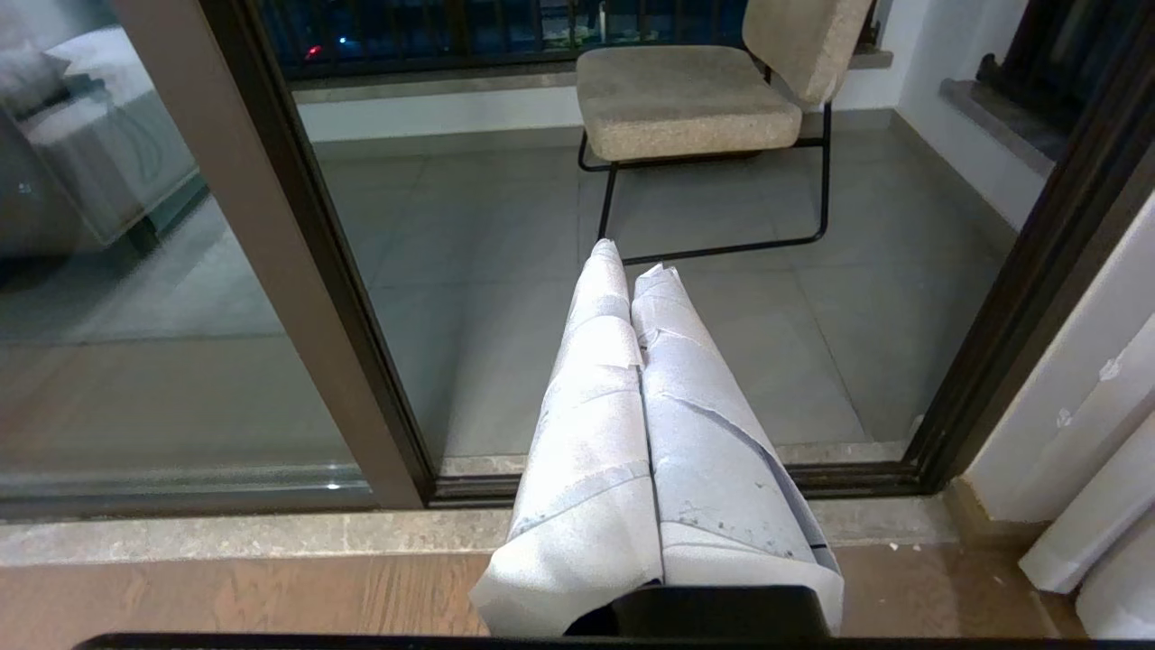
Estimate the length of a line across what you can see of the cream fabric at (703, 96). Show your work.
Real size ≈ 52.2 cm
Edges: (580, 107), (776, 91)
Size in pixels = sqrt((776 - 580)^2 + (107 - 91)^2) = 197 px
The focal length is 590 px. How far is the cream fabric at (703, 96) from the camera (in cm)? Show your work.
Distance from the camera = focal length * real size / size in pixels = 590 * 52.2 / 197 = 156.3 cm
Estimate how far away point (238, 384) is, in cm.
139.6
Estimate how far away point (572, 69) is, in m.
2.126
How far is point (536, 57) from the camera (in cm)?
215.5
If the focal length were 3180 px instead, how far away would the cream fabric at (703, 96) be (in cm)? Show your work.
Distance from the camera = focal length * real size / size in pixels = 3180 * 52.2 / 197 = 842.6 cm
